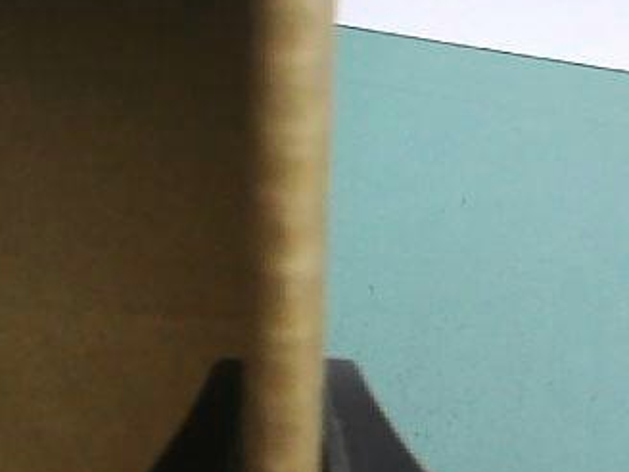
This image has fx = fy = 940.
**What's the depth to point (371, 373), in inches? Number only.**
20.2

**What's the spatial distance between point (367, 311) and point (589, 100), in inches? Number only.**
9.1

**Please report the distance between the lens and point (468, 68). Report lengths in inches. Number only.**
25.7

**Is point (589, 100) less than 39 in from the camera?**
yes

**What's the length of the vector from point (468, 68) to point (583, 121), in inches? Number only.**
3.3

**ok so point (192, 459) and point (495, 190), which one is further away from the camera in this shot**
point (495, 190)

